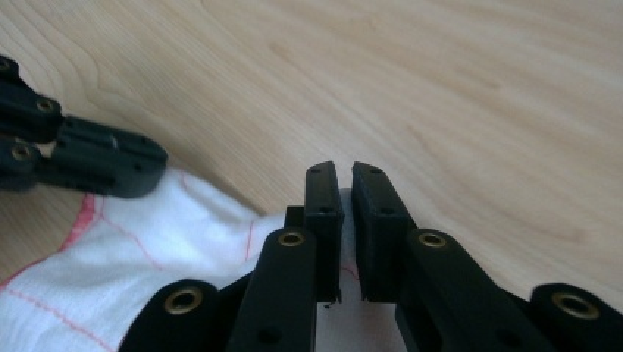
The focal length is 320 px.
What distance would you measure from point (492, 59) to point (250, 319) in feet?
0.72

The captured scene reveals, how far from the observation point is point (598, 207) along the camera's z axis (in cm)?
15.3

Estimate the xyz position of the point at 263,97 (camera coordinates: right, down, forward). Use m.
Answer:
(-0.030, -0.052, 0.208)

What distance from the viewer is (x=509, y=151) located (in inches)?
6.75

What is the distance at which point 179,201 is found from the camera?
16.5 cm

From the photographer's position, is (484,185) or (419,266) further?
(484,185)

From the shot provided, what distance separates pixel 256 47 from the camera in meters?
0.23

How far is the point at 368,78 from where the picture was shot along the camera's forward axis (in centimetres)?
20.6

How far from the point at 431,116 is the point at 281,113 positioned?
3.56 inches

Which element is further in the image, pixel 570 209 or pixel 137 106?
pixel 137 106

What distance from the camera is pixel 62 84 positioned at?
23.6cm

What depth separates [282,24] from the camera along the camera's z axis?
0.788 feet

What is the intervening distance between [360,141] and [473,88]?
0.08m

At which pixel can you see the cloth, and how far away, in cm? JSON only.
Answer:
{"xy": [132, 257], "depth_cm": 16.2}

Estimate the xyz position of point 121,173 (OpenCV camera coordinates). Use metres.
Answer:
(-0.081, -0.001, 0.136)

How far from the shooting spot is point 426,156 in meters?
0.18

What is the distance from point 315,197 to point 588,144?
0.17 metres

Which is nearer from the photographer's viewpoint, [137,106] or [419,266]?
[419,266]
